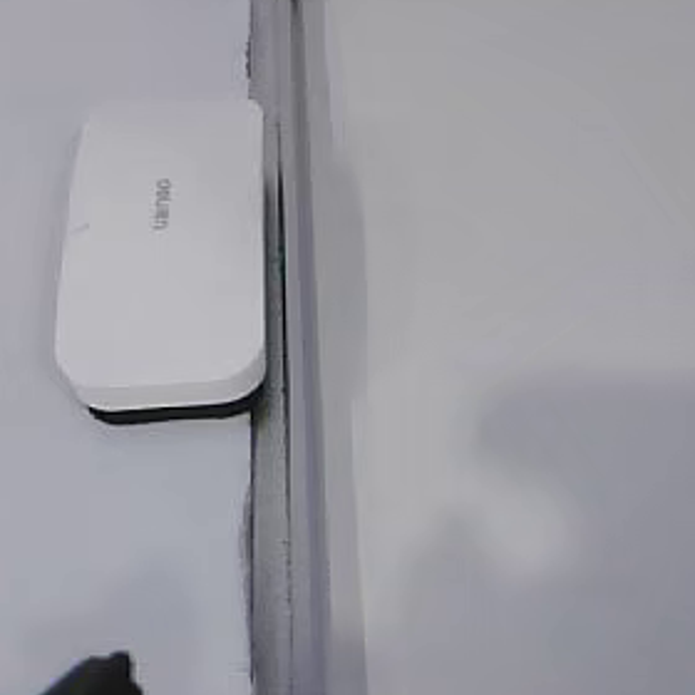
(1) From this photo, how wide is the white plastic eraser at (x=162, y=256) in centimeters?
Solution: 6.1 centimetres
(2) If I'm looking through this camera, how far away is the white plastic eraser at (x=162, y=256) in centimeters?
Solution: 36.9 centimetres
